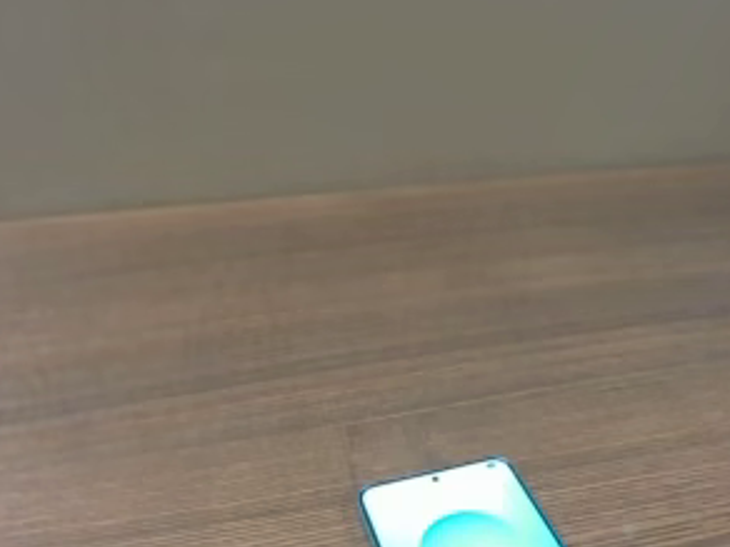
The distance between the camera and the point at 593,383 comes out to 41.7 cm.
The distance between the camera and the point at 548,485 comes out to 35.1 cm.
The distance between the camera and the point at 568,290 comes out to 50.1 cm.
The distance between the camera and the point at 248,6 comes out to 56.1 cm.
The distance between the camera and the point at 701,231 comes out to 57.1 cm.
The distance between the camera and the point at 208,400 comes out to 40.8 cm.
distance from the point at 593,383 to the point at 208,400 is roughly 19.7 cm
